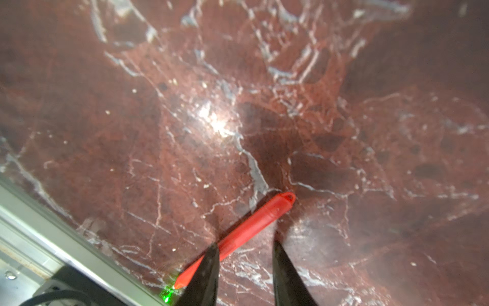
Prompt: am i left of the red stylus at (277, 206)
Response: Yes

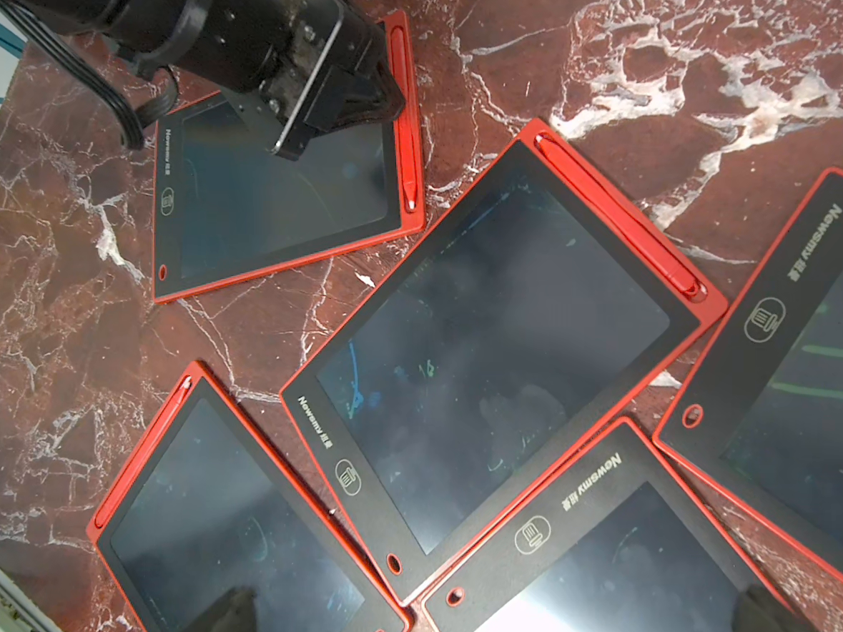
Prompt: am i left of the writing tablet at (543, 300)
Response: Yes

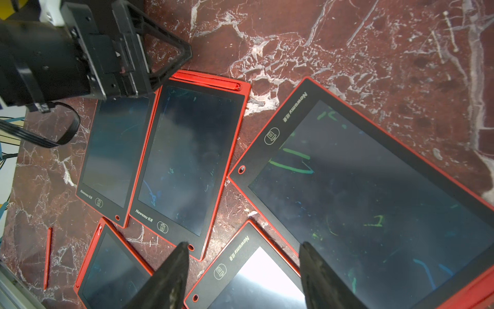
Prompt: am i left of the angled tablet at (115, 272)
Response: No

